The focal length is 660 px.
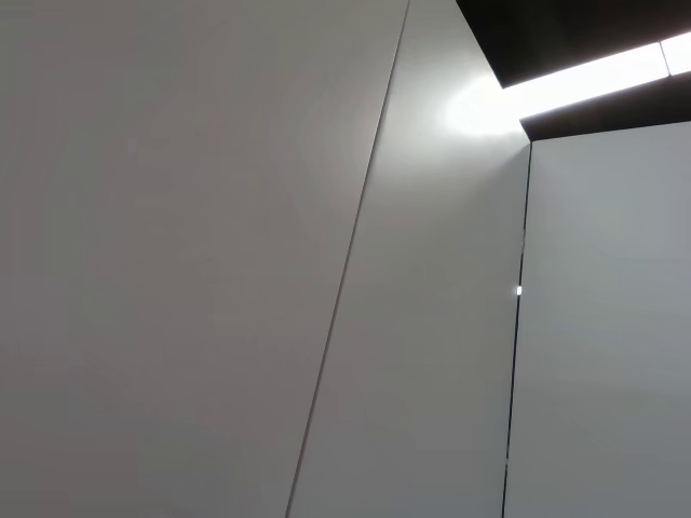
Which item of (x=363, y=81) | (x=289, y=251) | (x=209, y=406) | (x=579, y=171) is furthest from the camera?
(x=579, y=171)

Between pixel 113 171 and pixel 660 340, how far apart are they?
65.1 cm

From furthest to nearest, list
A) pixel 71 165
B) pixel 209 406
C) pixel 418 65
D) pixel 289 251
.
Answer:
1. pixel 418 65
2. pixel 289 251
3. pixel 209 406
4. pixel 71 165

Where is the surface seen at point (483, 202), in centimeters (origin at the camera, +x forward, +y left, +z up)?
(85.5, -18.8, 7.7)

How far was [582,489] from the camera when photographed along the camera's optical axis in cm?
73.2

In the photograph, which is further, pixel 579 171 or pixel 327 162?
pixel 579 171

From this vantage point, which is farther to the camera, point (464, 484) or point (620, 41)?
point (620, 41)

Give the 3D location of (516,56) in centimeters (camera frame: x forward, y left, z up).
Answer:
(252.2, -67.8, 78.3)

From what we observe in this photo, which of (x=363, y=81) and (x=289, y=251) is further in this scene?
(x=363, y=81)

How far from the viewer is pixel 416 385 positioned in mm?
641

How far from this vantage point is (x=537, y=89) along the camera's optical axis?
202.6 cm

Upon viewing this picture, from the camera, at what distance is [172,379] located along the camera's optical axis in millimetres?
398

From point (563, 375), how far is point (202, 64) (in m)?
0.589

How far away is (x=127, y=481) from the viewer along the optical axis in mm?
365

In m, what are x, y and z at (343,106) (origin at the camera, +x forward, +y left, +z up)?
(0.596, -0.005, 0.141)

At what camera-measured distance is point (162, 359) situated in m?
0.393

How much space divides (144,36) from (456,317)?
459 millimetres

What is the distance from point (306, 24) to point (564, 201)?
0.546 meters

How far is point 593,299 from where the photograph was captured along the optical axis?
33.38 inches

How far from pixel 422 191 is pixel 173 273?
1.203 feet

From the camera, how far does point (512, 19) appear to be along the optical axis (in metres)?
2.431

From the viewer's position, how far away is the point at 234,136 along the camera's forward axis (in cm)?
47.0

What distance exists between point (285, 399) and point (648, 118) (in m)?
2.283
